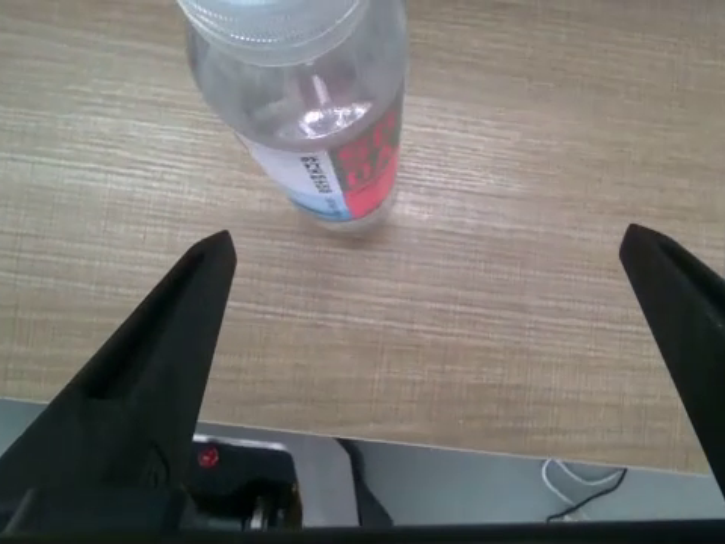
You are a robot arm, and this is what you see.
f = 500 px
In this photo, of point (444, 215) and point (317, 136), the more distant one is point (444, 215).
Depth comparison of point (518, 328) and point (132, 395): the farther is point (518, 328).
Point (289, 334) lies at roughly 0.28 m from the camera.
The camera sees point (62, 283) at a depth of 0.29 m.
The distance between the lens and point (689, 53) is 0.28 m.
